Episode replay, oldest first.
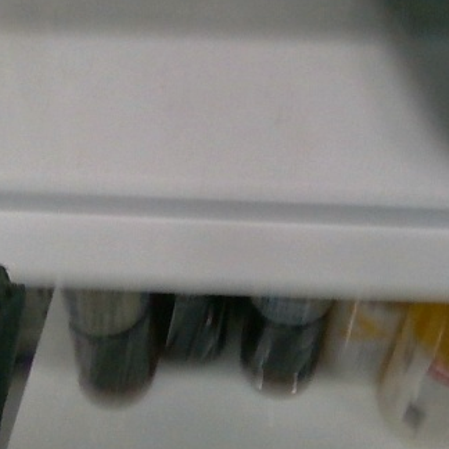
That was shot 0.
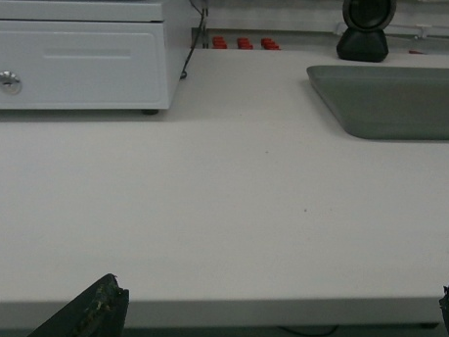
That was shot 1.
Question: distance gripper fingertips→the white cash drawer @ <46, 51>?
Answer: 0.389 m.

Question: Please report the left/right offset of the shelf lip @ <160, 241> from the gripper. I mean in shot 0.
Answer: 0.021 m left.

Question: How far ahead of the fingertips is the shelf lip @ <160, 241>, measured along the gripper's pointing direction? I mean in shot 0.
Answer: 0.088 m.

